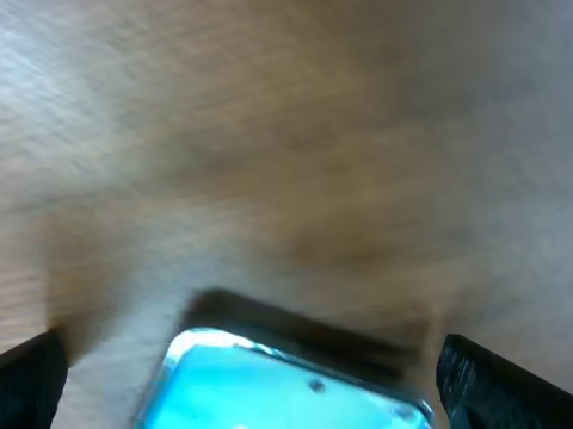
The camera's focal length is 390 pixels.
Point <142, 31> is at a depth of 70 millimetres.
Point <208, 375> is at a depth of 99 millimetres.
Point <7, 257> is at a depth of 84 millimetres.
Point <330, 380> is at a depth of 104 millimetres.
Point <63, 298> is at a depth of 90 millimetres.
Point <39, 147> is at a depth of 76 millimetres.
